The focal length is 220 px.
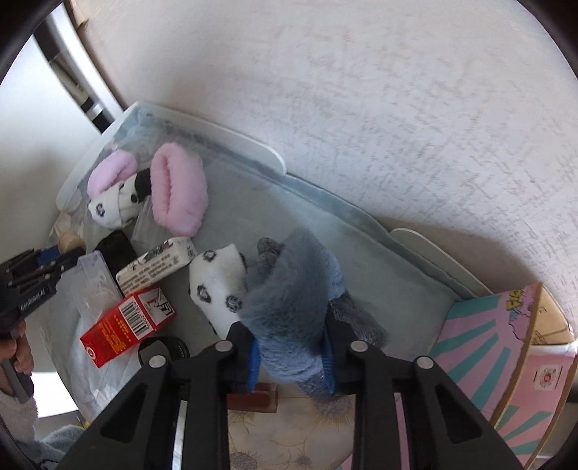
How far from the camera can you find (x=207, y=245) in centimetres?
18.8

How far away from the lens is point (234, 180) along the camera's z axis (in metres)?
0.206

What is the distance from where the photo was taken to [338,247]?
0.619 feet

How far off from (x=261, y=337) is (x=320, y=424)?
0.134 m

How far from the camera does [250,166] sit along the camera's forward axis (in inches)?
8.29

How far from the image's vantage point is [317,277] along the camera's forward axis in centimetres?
10.4

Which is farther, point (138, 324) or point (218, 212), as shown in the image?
point (218, 212)

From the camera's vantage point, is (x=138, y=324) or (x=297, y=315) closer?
(x=297, y=315)

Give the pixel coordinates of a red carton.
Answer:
(126, 325)

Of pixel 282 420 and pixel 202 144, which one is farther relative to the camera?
pixel 202 144

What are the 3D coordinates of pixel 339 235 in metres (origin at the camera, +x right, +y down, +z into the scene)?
(0.046, -0.008, 0.191)

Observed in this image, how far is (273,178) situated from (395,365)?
18.4cm

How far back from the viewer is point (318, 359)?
0.324ft

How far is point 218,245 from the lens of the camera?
7.41 inches

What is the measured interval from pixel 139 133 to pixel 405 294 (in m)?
0.370

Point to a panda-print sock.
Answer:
(213, 289)

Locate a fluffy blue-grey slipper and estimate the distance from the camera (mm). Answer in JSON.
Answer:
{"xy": [296, 310], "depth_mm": 90}

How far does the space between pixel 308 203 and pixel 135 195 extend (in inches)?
6.54

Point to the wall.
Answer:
(361, 108)

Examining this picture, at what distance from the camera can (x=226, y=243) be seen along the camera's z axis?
0.189 meters

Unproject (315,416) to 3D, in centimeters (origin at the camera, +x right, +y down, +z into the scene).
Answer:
(2.4, 14.4, 14.5)

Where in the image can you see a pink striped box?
(480, 354)

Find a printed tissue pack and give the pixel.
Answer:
[155, 263]
